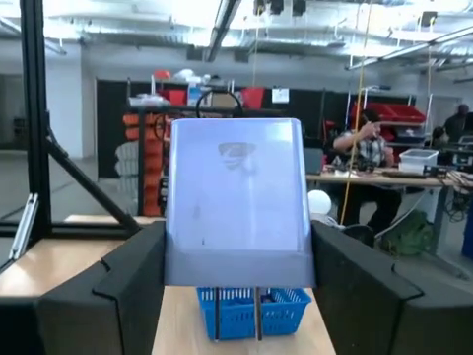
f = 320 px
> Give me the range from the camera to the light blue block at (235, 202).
Around 9.1 centimetres.
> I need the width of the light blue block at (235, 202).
Around 4.1 centimetres.
